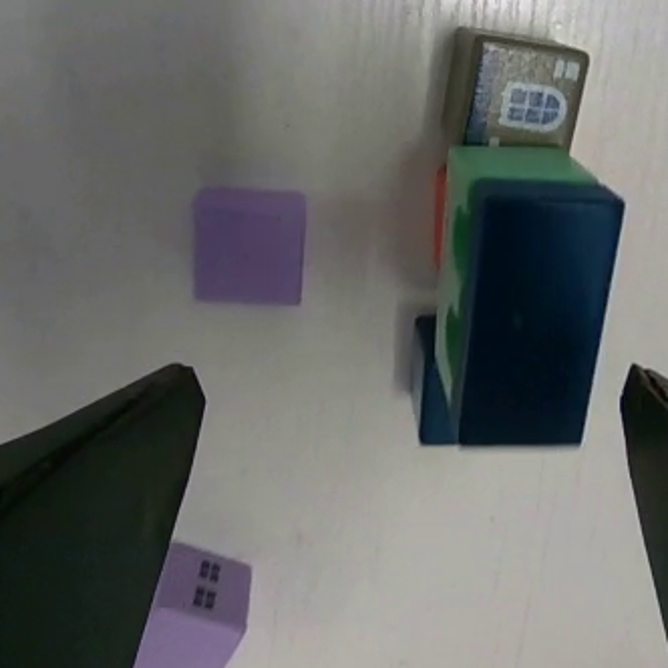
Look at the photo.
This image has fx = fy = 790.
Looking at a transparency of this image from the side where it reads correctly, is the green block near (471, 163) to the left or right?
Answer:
right
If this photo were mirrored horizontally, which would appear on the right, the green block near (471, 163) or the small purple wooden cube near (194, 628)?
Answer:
the small purple wooden cube
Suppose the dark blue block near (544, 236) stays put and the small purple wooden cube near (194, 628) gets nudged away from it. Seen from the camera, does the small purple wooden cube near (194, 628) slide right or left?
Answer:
left
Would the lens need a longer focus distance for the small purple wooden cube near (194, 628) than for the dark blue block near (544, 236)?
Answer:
yes
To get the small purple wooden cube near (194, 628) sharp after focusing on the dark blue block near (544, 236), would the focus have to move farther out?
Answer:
yes
